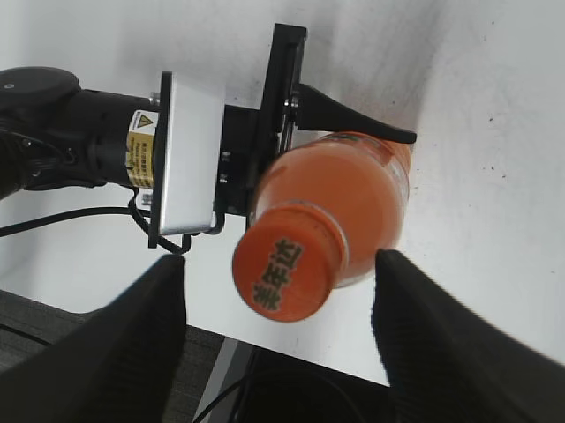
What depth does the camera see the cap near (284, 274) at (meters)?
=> 0.117
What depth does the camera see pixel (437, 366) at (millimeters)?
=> 79
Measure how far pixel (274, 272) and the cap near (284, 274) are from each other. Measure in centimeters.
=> 0.3
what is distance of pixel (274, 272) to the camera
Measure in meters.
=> 0.118
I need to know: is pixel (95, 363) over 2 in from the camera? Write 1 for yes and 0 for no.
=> 1
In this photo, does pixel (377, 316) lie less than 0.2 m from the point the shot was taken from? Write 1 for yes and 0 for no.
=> 1
